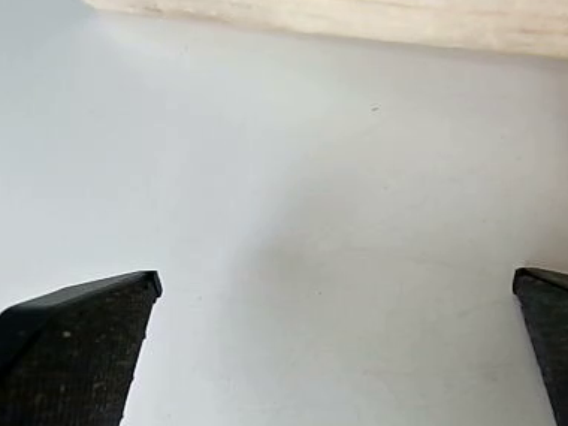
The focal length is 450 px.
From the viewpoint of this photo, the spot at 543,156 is 11.3 cm away.
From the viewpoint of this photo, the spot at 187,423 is 10.5 cm away.
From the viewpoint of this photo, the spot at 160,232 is 14.0 cm away.
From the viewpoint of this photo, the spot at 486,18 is 11.9 cm away.
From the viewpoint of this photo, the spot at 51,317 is 6.7 cm away.
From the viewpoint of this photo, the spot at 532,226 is 10.4 cm away.
